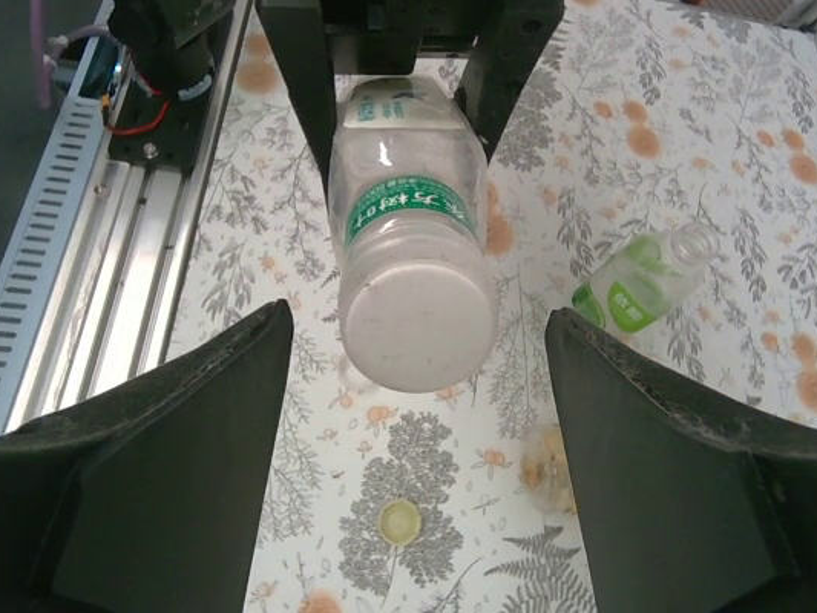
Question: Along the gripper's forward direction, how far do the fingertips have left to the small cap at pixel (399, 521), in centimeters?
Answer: Around 4.6 centimeters.

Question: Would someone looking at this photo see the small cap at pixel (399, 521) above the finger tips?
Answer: No.

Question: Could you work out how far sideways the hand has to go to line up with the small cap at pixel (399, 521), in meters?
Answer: Left: 0.017 meters.

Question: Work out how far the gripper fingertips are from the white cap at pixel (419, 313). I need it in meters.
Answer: Around 0.005 meters.

